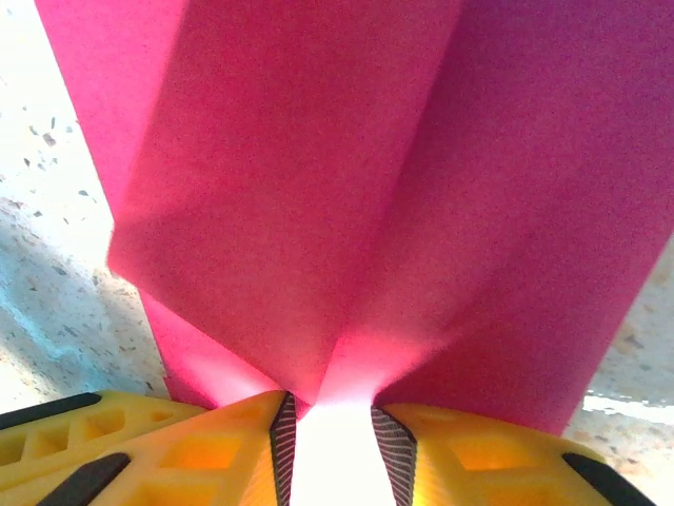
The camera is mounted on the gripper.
Based on this photo, what's the distance between the paper at (316,210) and point (58,430)? In mm, please. A rough figure will do. Answer in JSON.
Answer:
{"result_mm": 98}
Which one is less deep in the scene, the paper at (316,210) or point (177,269)? Answer in JSON.
Answer:
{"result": "paper at (316,210)"}
Depth of point (82,384) from the viewer? In mm, please. A rough figure will do. Answer in JSON.
Answer:
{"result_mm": 144}
What depth does the camera see point (207,58) at? In mm, please. A rough figure will do. Answer in JSON.
Answer:
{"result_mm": 60}
Please give distance of point (82,384) from point (373,304). In mm, please. A rough figure will do. Answer in JSON.
Answer:
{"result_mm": 125}
What depth does the camera see point (215,314) at? In mm, please. A rough figure will do. Answer in JSON.
Answer:
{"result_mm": 92}
Okay, how far behind point (373,304) does point (58,430) sit? In mm, please. A rough figure will do. Answer in JSON.
Answer:
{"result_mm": 35}
how far is point (215,314) from point (207,58) in real life
In mm, please. A rough figure will do. Answer in JSON.
Answer:
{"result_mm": 54}
